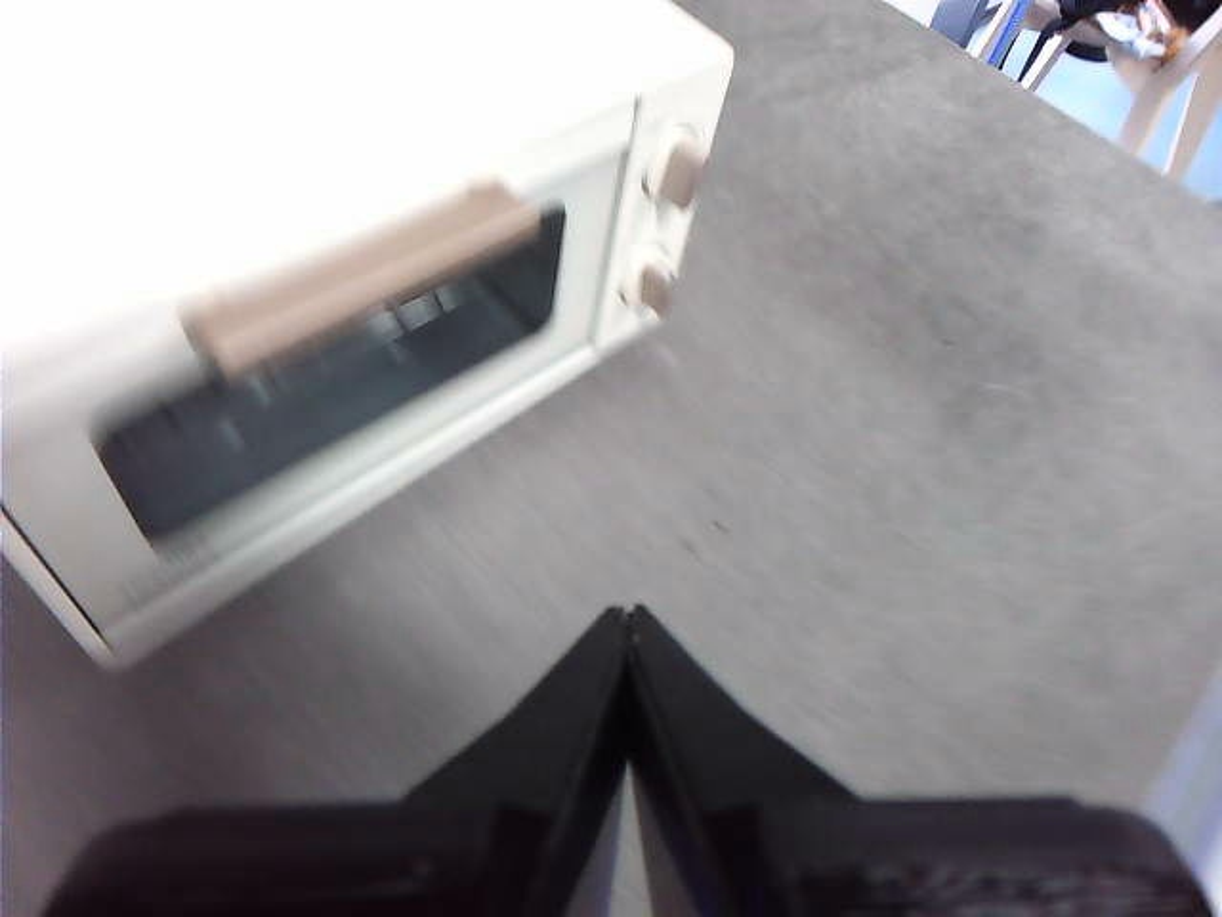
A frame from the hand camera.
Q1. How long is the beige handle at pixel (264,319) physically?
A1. roughly 13.6 cm

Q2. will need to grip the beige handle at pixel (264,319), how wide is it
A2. roughly 2.4 cm

